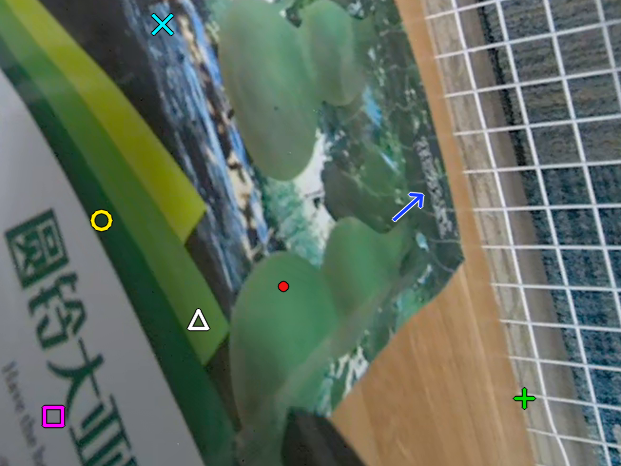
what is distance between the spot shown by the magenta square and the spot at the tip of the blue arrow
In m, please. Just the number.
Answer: 0.142
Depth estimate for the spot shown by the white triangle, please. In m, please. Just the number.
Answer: 0.125
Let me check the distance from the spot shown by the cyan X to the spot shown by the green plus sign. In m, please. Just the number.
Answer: 0.216
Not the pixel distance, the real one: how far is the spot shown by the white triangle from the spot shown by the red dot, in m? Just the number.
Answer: 0.029
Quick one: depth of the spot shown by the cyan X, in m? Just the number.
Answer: 0.119
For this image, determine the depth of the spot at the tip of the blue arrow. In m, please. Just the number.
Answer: 0.214
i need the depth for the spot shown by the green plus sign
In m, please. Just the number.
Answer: 0.288
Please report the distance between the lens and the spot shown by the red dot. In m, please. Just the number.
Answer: 0.149
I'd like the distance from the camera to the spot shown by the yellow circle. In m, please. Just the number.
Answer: 0.105
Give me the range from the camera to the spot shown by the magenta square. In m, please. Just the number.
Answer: 0.096
